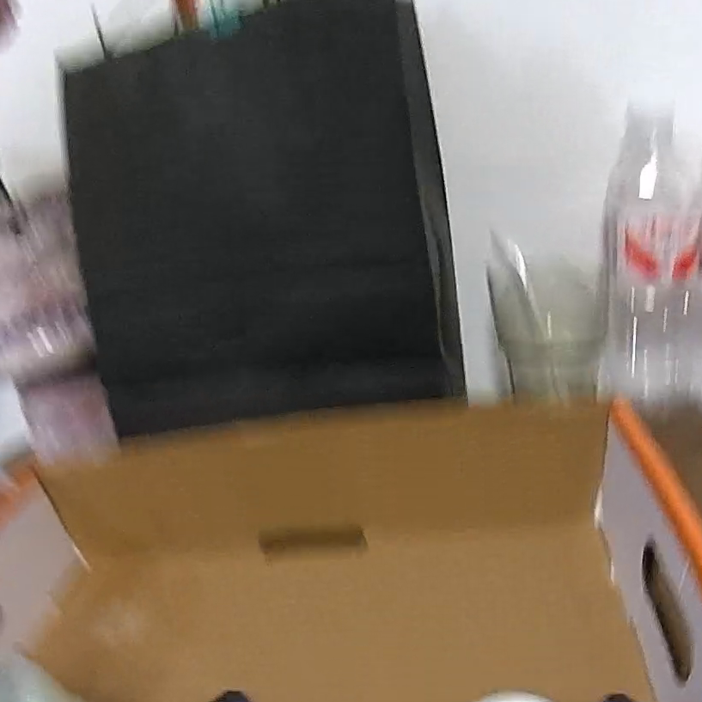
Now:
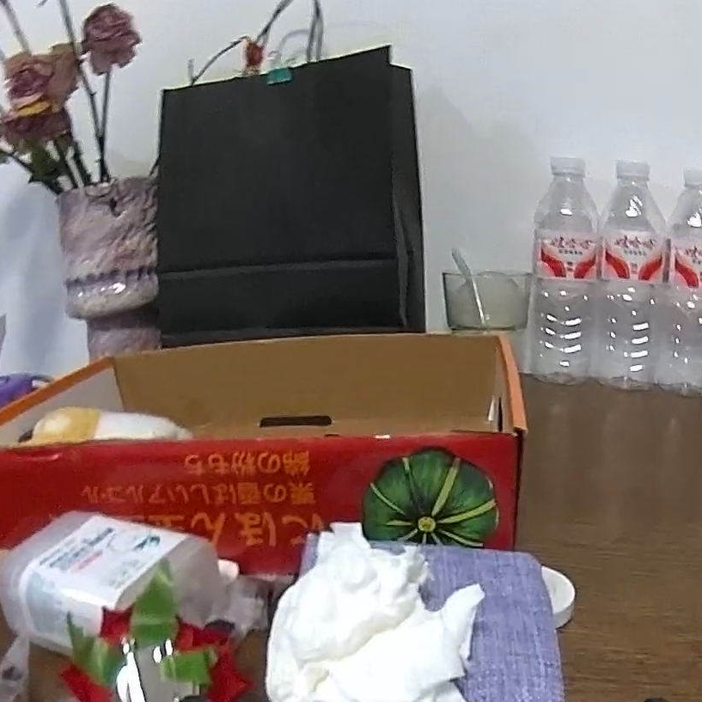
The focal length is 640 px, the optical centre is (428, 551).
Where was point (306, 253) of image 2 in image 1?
[292, 268]
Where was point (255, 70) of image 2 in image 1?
[190, 22]
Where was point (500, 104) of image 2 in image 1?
[542, 32]
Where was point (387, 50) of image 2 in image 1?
out of view
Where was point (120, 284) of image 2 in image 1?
[45, 333]
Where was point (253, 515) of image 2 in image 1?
out of view
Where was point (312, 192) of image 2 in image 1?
[290, 178]
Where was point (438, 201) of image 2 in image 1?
[466, 169]
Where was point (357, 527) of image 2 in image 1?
out of view
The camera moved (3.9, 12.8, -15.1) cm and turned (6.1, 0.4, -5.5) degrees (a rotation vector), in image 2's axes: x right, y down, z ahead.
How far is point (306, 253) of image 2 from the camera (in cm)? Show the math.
Match in image 1: (292, 268)
Lens distortion: too large to triangulate
Depth by eye ≈ 53.2 cm
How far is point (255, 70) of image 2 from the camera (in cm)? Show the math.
Match in image 1: (190, 22)
Lens distortion: too large to triangulate
Depth by eye ≈ 48.9 cm
